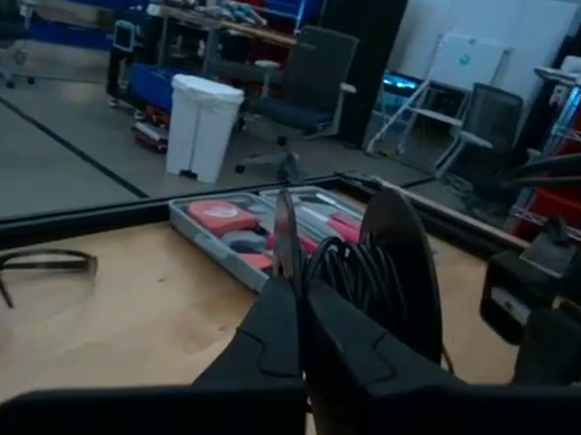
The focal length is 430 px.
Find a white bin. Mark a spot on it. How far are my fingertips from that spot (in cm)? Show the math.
Where the fingertips would meet: at (304, 299), depth ≈ 11.0 cm
White bin: at (207, 101), depth ≈ 255.7 cm
Forward = object depth - fingertip depth = 255.7 - 11.0 = 244.7 cm
Right of the fingertips ≈ -35.4 cm
Down from the fingertips ≈ -75.5 cm
Distance = √(forward² + right² + down²) = √(244.7² + (-35.4)² + (-75.5)²) = 258.5 cm
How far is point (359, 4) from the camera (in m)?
3.504
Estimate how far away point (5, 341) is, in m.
0.250
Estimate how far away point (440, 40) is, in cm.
416.8
